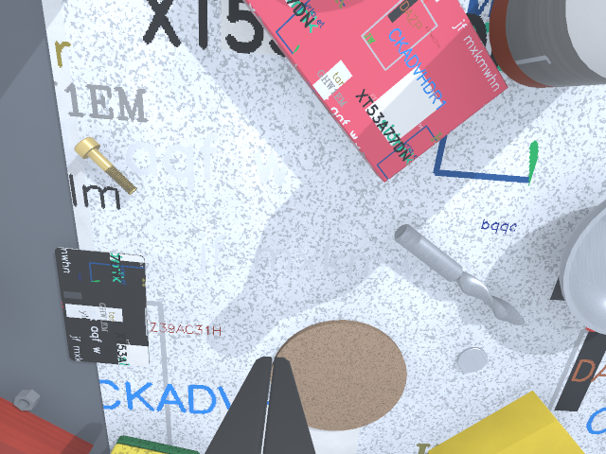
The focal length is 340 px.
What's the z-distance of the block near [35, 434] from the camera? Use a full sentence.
As far as I can tell, the block near [35, 434] is 25.0 centimetres from the camera.
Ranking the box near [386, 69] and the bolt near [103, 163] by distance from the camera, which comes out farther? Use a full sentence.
Between the box near [386, 69] and the bolt near [103, 163], the one lying at greater depth is the bolt.
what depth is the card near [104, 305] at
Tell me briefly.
The card near [104, 305] sits 22.3 centimetres from the camera.
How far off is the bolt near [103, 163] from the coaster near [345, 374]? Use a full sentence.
The Euclidean distance from the coaster near [345, 374] to the bolt near [103, 163] measures 20.2 centimetres.
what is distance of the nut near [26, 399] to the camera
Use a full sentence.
The distance between the lens and the nut near [26, 399] is 24.5 centimetres.
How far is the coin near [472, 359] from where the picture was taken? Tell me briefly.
The depth of the coin near [472, 359] is 24.0 centimetres.
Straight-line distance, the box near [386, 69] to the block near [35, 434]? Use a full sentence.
In the real scene, the box near [386, 69] and the block near [35, 434] are separated by 33.7 centimetres, point to point.
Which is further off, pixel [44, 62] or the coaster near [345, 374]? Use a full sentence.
Of the pair pixel [44, 62] and the coaster near [345, 374], the one farther out is the coaster near [345, 374].
